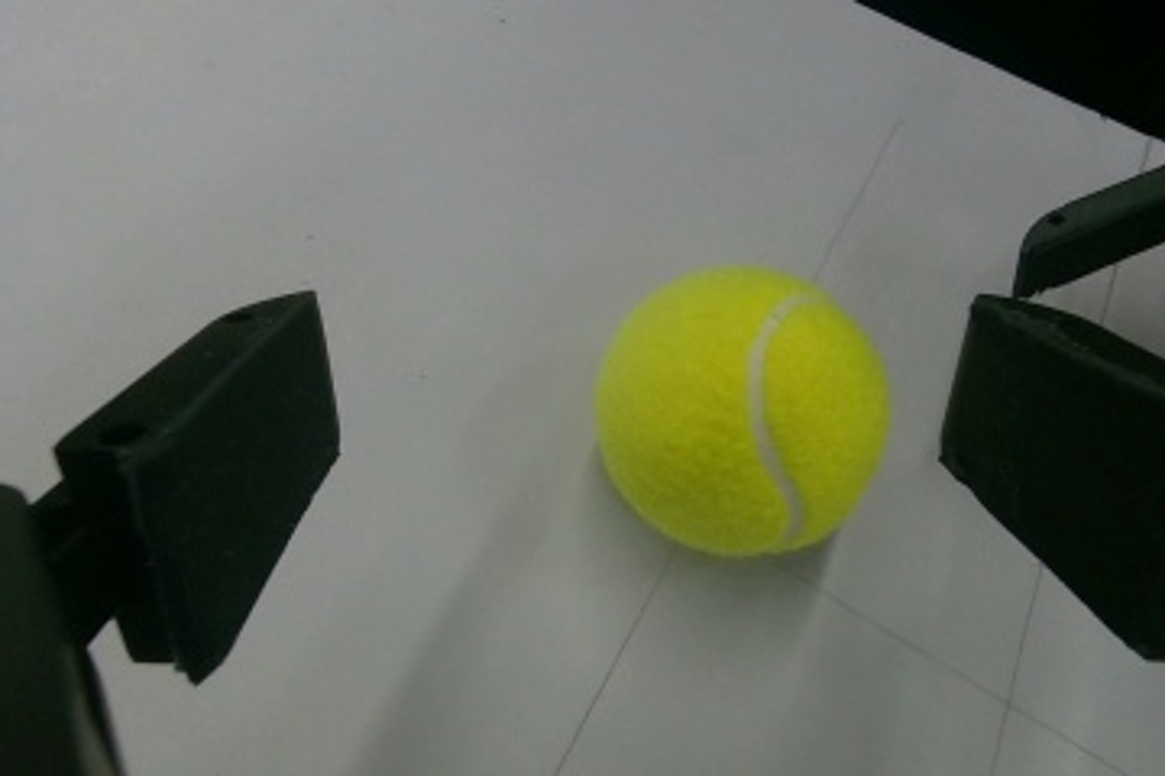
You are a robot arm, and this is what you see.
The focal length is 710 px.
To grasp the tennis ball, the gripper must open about 6.1 cm.
